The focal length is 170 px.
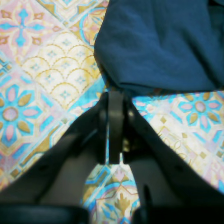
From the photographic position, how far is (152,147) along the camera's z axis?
71 millimetres

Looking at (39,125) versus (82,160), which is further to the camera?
(39,125)

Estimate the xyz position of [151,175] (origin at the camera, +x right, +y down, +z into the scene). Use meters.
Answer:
(0.017, 0.028, 0.072)

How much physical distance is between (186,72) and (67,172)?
0.739 feet

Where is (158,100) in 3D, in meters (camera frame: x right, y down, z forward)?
(0.063, -0.015, 0.229)

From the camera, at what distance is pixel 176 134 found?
216 millimetres

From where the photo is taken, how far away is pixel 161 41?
24.2cm

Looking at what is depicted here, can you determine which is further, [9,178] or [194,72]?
[194,72]

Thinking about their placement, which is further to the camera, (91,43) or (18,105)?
(91,43)

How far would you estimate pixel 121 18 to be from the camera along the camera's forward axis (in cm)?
23.5

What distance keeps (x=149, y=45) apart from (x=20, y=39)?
17.8cm

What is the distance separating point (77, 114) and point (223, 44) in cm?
24.4

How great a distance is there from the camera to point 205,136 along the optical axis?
220mm

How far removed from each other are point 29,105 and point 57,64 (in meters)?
0.065

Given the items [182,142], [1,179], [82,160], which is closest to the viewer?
[82,160]

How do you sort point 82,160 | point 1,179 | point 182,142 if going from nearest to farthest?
point 82,160, point 1,179, point 182,142

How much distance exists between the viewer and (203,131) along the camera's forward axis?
0.222 metres

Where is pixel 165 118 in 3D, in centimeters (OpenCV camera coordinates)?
(7.1, 0.8, 22.2)

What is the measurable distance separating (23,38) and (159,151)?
0.808 ft

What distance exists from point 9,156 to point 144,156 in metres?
0.168

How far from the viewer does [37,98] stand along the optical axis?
0.209m

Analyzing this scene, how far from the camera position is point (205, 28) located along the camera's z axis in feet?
0.828

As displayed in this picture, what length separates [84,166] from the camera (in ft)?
0.286
